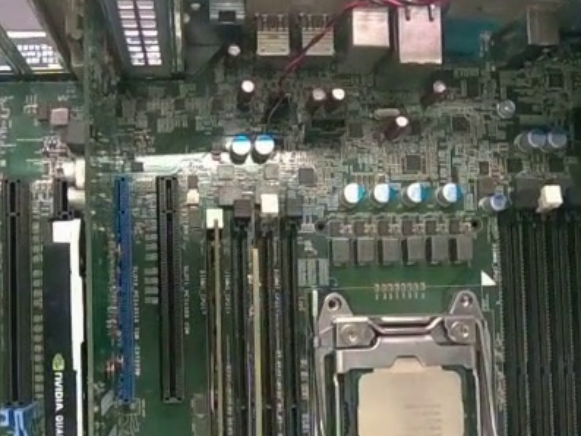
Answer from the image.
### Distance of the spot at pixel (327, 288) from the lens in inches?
9.5 inches

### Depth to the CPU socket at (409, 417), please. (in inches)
9.2 inches

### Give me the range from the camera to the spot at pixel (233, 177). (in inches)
9.5 inches

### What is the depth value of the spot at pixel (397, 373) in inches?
9.3 inches

